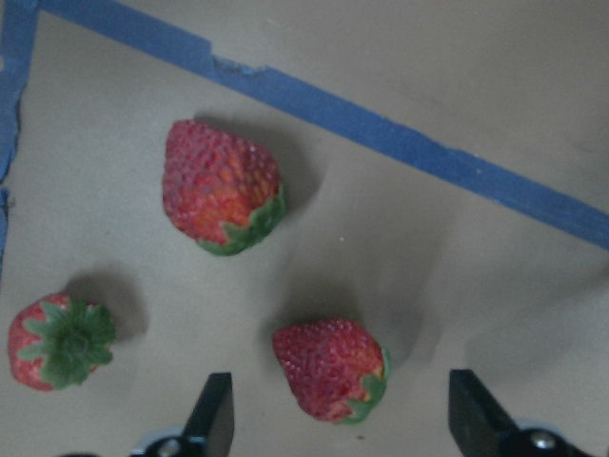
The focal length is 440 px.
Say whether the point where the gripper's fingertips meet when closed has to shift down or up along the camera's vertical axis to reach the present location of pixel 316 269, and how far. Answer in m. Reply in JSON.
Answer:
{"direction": "up", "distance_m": 0.045}

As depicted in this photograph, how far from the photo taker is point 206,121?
130 millimetres

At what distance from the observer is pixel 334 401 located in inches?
5.12

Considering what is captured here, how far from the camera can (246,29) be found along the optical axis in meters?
0.119

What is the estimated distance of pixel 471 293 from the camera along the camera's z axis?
0.142 m

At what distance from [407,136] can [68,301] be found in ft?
0.391

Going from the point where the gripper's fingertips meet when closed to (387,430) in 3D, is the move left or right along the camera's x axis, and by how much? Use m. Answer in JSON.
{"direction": "right", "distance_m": 0.019}

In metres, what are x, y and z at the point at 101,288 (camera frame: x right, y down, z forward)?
(-0.072, 0.020, 0.156)

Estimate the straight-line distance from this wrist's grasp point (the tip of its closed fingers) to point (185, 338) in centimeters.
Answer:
5.9

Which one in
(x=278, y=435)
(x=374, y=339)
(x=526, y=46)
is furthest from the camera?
(x=278, y=435)

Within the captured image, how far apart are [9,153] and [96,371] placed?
86 millimetres

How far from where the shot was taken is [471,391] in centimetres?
13.3

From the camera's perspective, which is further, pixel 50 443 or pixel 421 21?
pixel 50 443

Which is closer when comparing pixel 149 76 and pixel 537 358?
pixel 149 76

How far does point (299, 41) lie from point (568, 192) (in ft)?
0.287

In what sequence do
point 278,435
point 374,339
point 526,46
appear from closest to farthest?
1. point 526,46
2. point 374,339
3. point 278,435

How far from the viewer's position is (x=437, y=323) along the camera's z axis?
0.148m

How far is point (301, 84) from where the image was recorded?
12.3 cm

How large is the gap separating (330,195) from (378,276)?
3.1 cm

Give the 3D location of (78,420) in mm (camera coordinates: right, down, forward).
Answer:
(-94, 79, 182)

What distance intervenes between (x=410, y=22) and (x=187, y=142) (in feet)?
0.216

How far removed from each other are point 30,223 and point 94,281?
0.028 metres

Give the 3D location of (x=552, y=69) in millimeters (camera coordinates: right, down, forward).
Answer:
(65, -42, 115)

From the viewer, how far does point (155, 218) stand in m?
0.144

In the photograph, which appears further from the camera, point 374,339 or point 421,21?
point 374,339

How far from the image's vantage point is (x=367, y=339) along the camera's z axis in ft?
0.453

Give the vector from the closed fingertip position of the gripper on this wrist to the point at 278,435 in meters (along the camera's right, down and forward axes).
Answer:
(-0.023, 0.023, 0.014)
